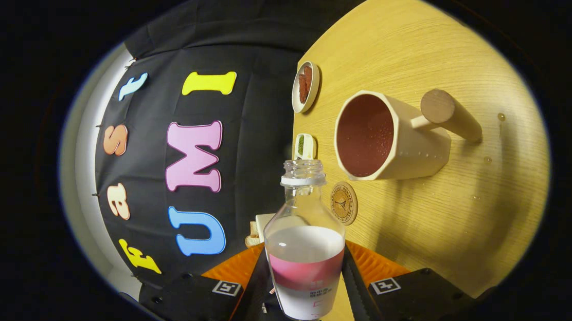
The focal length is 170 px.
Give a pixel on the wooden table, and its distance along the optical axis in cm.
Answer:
(436, 214), 11.9 cm

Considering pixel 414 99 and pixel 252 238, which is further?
pixel 252 238

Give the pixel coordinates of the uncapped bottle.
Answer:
(304, 250)

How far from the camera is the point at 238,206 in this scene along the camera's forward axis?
0.70 m

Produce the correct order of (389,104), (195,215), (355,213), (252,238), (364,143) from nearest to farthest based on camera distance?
(389,104) → (364,143) → (355,213) → (252,238) → (195,215)

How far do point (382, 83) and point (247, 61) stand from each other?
2.654 feet

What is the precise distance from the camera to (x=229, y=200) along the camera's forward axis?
69.5 cm

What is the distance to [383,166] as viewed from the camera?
0.09 metres

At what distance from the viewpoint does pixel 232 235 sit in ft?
2.24

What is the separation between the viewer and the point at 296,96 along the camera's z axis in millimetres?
617

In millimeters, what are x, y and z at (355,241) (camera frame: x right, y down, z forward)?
(118, 162, 243)

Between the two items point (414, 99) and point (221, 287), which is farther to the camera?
point (414, 99)

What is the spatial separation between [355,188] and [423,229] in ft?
0.48

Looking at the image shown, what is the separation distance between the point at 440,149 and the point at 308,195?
0.12 m

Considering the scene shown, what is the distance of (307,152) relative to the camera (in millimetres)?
480

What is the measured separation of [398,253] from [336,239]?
0.15 m

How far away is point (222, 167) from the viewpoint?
0.70 meters

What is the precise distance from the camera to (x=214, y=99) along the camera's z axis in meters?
0.71

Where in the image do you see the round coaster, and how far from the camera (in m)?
(344, 203), 0.287 m

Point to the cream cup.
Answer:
[390,137]

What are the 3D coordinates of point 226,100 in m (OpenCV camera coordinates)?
(-0.288, -0.328, 0.726)
